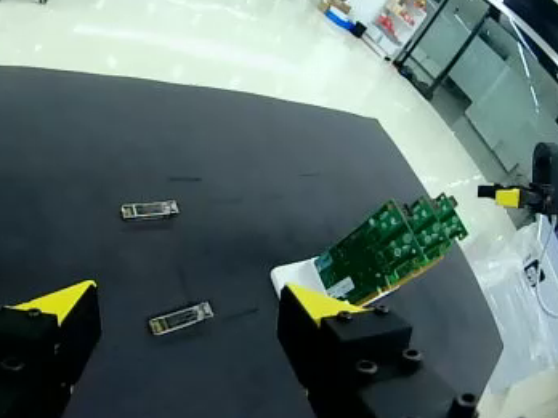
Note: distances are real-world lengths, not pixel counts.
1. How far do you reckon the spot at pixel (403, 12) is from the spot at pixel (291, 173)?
It comes to 6.16 metres.
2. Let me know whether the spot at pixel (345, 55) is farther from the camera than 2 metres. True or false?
True.
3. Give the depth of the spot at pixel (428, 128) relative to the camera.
I'd say 4.32 metres.
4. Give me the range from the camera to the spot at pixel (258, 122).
That's 0.53 metres.
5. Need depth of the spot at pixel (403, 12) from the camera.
5.08 metres.
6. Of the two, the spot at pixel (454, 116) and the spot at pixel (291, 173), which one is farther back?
I'd go with the spot at pixel (454, 116).
